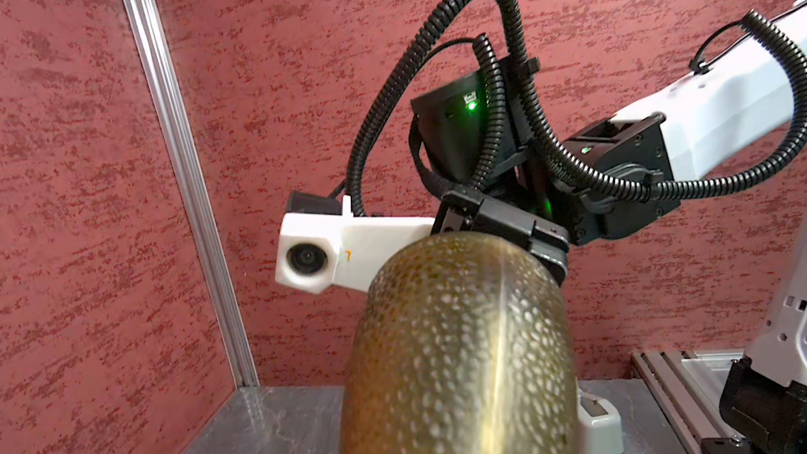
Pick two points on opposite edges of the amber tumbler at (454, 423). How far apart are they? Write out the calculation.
Physical span ~ 5.6 cm
Edges: (341, 420), (574, 427)
Apparent span = sqrt((574 - 341)**2 + (427 - 420)**2) = 233 px
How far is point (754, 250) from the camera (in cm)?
64.5
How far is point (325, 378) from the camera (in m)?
0.884
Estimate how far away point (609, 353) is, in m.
0.742
